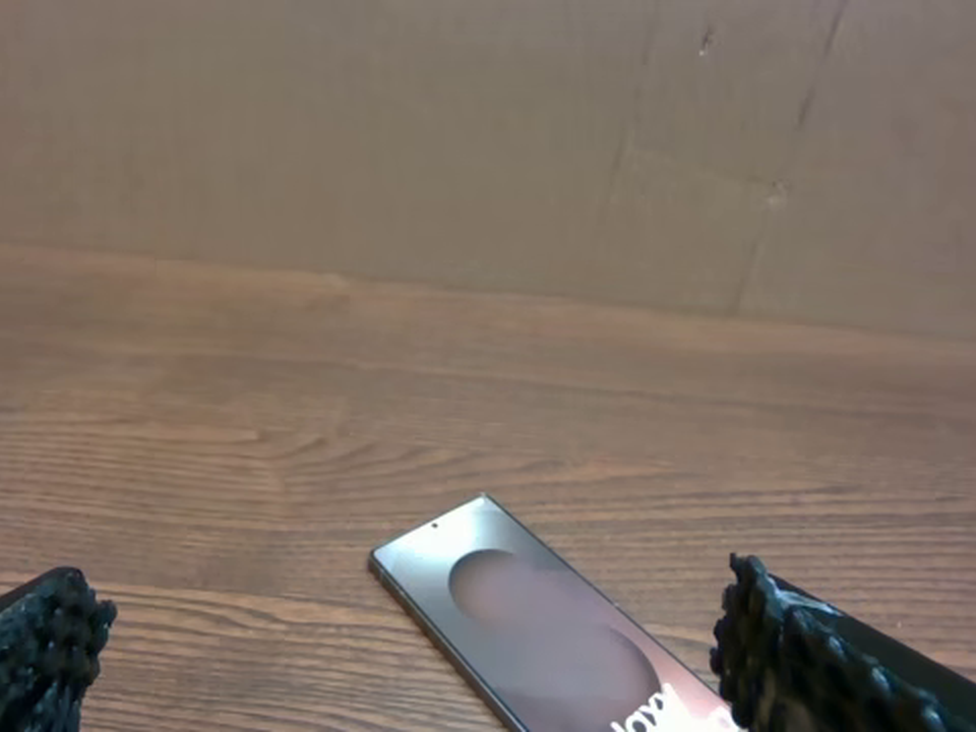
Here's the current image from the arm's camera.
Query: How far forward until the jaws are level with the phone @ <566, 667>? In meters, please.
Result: 0.121 meters more.
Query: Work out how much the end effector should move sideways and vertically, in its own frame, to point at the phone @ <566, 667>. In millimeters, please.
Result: The gripper should go 63 millimeters to the right and 161 millimeters down.
